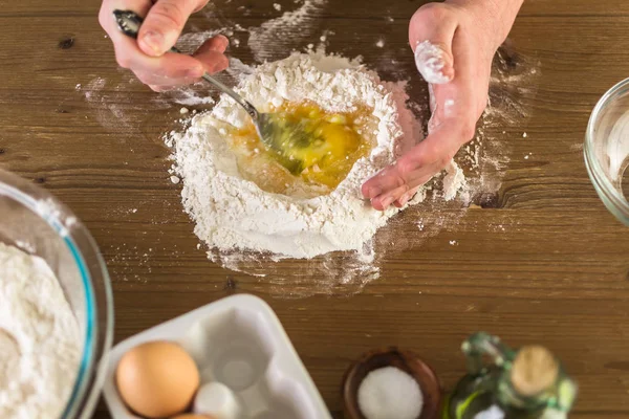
Question: Would the cork stopper at (534, 371) go between two walls 6 centimetres apart? Reply YES or NO.
Answer: YES

Question: Tell me the distance from the viewpoint to the cork stopper at (534, 371). Round it. Say it as you would aloud.
Answer: forty-nine centimetres

